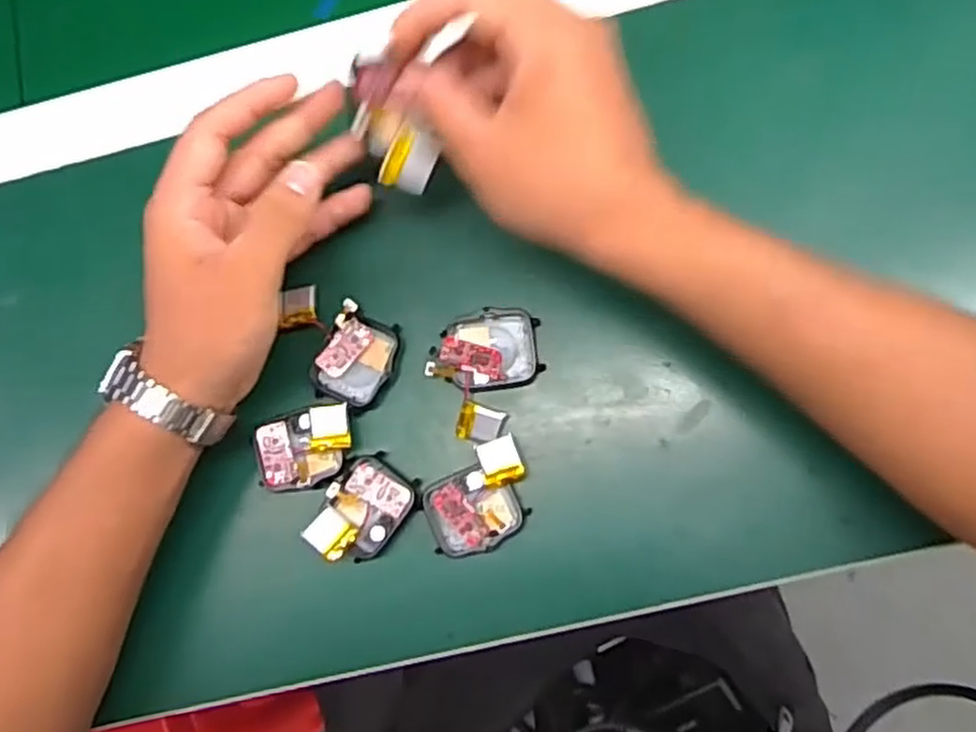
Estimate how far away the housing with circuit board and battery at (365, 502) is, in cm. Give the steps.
Opposite edges: (392, 468), (324, 559)
Actual size ≈ 5.4 cm
Size in the image = √((392 − 324)² + (559 − 468)²) = 114 px
Focal length ≈ 740 px
Distance from the camera = focal length × actual size ÷ size in the image = 740 × 5.4 ÷ 114 = 35.1 cm
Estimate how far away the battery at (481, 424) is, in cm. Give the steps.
Opposite edges: (458, 416), (501, 432)
Actual size ≈ 2.2 cm
Size in the image = √((501 − 458)² + (432 − 416)²) = 46 px
Distance from the camera = focal length × actual size ÷ size in the image = 740 × 2.2 ÷ 46 = 35.4 cm
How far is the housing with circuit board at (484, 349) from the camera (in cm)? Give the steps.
Opposite edges: (424, 365), (544, 365)
Actual size ≈ 5.9 cm
Size in the image = 544 − 424 = 120 px
Distance from the camera = focal length × actual size ÷ size in the image = 740 × 5.9 ÷ 120 = 36.4 cm
